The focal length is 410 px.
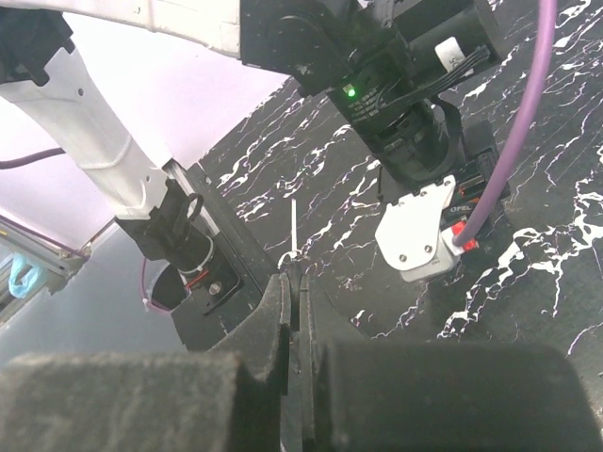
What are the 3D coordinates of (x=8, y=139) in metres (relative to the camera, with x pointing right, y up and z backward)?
(-0.493, 0.145, -0.686)

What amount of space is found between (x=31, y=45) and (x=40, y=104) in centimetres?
5.2

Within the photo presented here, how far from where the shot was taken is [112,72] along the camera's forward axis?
0.711 m

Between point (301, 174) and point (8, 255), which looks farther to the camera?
point (8, 255)

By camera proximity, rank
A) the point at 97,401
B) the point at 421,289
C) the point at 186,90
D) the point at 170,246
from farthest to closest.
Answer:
the point at 186,90 > the point at 170,246 > the point at 421,289 > the point at 97,401

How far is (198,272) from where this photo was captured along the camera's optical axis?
57.7 cm

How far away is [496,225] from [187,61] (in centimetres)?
61.8

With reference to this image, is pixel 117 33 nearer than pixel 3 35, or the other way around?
pixel 3 35

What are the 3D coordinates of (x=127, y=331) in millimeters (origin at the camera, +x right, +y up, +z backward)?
(-259, -158, -606)

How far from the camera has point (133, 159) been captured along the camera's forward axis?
0.444 metres

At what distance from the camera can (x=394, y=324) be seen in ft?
1.312

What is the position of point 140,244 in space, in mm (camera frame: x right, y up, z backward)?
(-203, -23, -515)

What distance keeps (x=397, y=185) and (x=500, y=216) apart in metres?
0.134

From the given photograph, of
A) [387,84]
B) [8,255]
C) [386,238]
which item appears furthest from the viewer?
[8,255]

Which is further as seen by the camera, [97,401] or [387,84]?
[387,84]

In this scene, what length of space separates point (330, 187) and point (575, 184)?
11.13 inches

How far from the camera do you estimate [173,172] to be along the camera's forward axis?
825 millimetres

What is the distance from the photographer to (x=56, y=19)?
0.336 metres

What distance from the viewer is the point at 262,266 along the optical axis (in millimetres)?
543

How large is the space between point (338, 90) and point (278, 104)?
1.644 ft

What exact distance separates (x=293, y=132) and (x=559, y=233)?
434 mm

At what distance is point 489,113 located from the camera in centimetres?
49.1

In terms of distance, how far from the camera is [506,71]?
51.7 centimetres
